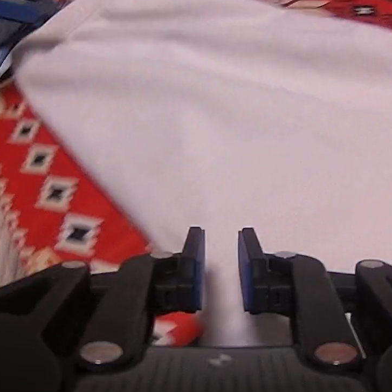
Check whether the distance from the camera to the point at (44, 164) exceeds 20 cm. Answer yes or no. yes
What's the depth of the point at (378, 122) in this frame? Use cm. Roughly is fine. The depth is 24 cm.
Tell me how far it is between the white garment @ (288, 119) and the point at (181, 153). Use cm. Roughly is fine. Roughly 7 cm.
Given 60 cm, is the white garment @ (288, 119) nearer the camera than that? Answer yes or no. yes
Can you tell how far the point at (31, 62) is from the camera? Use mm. 356 mm, roughly.
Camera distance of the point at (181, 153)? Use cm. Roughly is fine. About 26 cm from the camera.
